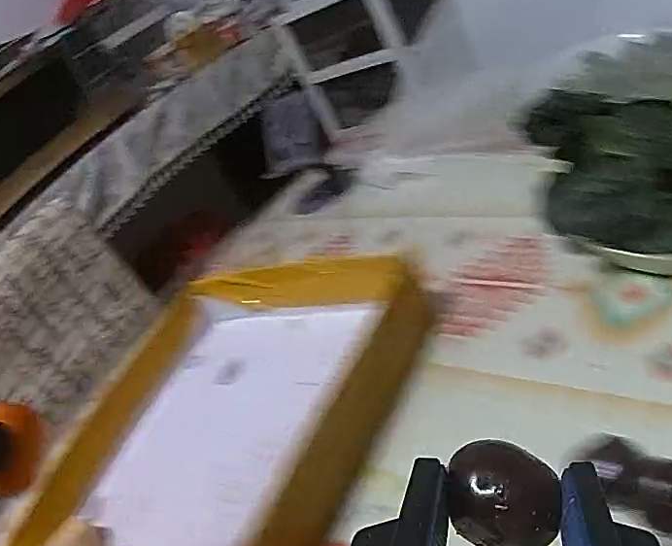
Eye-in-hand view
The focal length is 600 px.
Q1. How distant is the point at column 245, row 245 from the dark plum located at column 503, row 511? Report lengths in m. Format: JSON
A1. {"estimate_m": 0.551}

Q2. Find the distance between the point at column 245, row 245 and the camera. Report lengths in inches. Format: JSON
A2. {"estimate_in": 25.2}

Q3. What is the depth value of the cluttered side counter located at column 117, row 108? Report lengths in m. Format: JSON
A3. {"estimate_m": 1.451}

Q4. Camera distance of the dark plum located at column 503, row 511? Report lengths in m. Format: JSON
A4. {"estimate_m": 0.110}

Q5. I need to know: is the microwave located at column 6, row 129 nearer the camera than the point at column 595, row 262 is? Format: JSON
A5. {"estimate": false}

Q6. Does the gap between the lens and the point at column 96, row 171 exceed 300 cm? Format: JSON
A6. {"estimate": false}

